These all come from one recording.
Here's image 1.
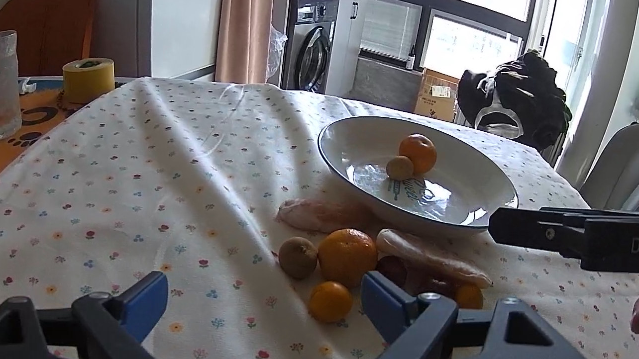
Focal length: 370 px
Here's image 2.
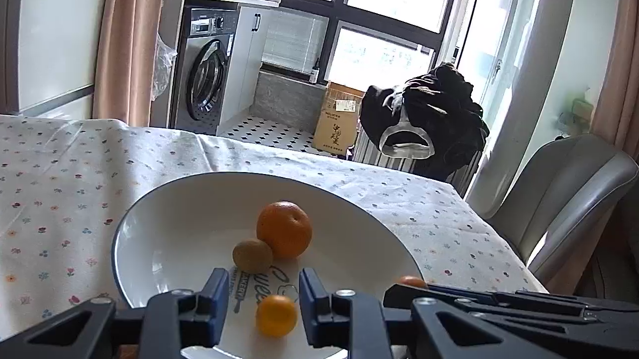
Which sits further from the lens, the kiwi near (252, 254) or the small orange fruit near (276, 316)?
the kiwi
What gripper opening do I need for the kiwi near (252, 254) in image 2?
about 2.8 centimeters
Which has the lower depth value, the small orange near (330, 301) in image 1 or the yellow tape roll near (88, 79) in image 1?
the small orange
